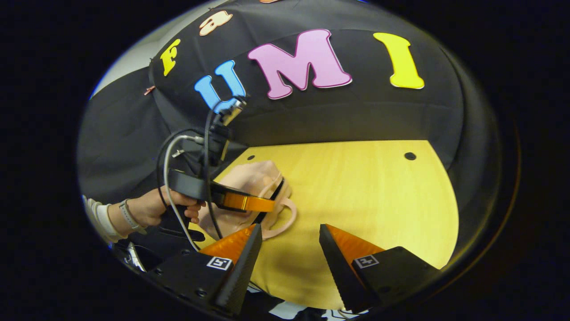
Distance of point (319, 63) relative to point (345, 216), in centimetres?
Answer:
Just about 61.1 cm.
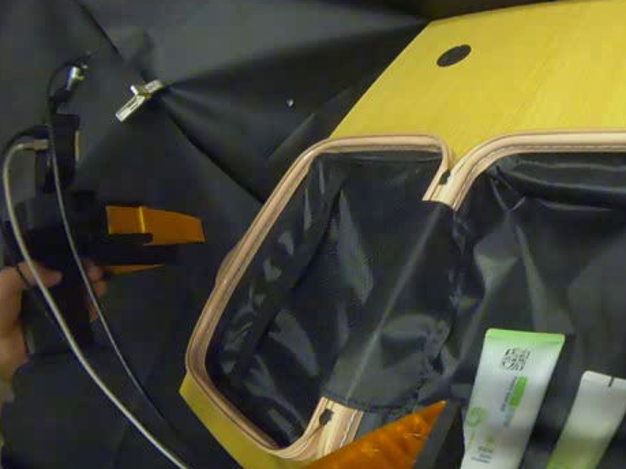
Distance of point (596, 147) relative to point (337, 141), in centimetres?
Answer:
Just about 28.3 cm.
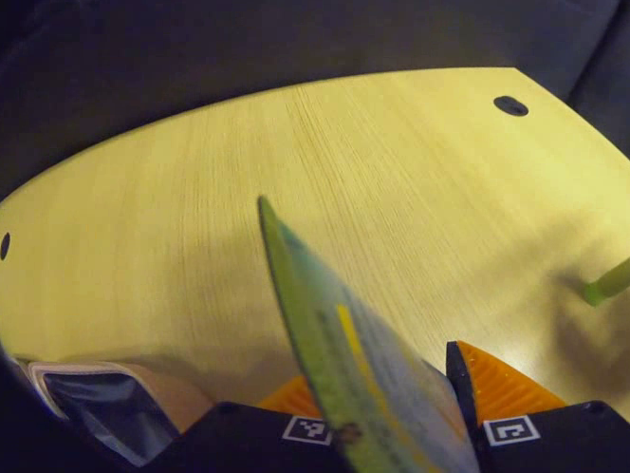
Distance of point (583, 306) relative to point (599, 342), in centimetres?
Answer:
Just about 4.9 cm.
